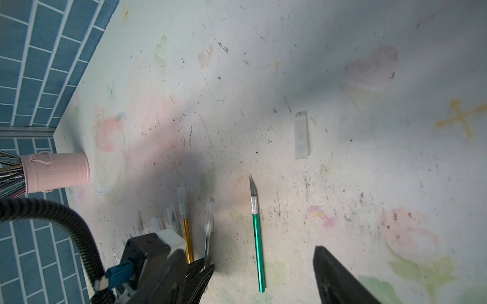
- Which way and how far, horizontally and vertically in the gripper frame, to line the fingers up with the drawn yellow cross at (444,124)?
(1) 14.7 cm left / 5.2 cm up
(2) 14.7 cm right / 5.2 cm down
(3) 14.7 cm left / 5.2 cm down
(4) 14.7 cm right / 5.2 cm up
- (4)
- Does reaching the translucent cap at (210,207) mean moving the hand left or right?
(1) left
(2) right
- (1)
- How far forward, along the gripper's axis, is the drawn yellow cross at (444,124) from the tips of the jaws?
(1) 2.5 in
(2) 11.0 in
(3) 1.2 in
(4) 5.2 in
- (1)
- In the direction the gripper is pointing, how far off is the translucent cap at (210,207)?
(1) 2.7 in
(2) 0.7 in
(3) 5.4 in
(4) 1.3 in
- (3)
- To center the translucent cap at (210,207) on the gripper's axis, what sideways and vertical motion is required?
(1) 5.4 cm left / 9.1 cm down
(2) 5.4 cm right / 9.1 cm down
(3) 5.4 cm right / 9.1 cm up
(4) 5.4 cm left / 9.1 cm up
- (1)
